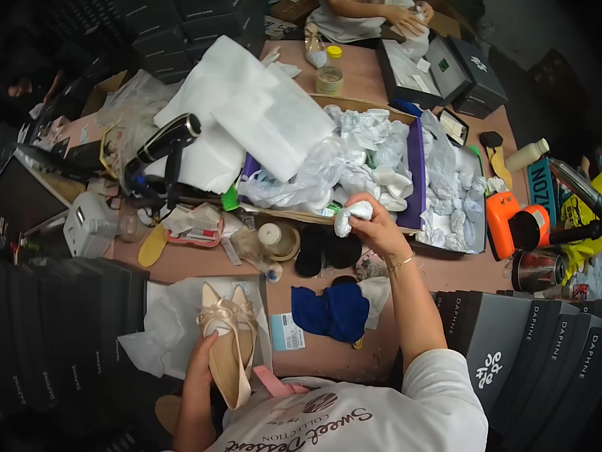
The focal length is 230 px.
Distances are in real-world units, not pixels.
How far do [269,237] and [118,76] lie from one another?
174.1 cm

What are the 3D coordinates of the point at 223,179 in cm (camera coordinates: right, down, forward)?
(-16.1, -9.9, 46.0)

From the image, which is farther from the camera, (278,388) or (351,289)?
(351,289)

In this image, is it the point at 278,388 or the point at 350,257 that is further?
the point at 350,257

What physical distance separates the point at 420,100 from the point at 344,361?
85.4 cm

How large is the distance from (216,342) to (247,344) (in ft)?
0.390

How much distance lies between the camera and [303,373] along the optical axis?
0.544 meters

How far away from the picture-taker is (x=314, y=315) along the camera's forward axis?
534mm

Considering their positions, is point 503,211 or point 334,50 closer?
point 334,50

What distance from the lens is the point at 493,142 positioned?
0.627 meters

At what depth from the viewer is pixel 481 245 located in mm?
509

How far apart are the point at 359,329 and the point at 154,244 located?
617mm

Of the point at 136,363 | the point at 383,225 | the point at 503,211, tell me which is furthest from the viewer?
the point at 503,211

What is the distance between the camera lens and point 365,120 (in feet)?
1.600

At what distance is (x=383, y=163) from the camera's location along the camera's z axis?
53.0 centimetres

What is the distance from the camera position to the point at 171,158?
44.0 centimetres

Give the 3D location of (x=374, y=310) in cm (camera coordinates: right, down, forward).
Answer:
(18.7, 21.1, 53.5)

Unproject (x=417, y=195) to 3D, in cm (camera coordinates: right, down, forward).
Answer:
(26.5, -6.9, 47.4)

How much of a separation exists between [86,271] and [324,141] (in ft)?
2.170

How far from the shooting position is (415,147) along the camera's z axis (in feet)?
1.651

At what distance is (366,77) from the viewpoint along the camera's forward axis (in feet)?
2.288

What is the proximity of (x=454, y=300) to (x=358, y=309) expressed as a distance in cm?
23.0

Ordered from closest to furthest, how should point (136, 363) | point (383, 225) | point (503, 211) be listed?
point (383, 225) < point (136, 363) < point (503, 211)
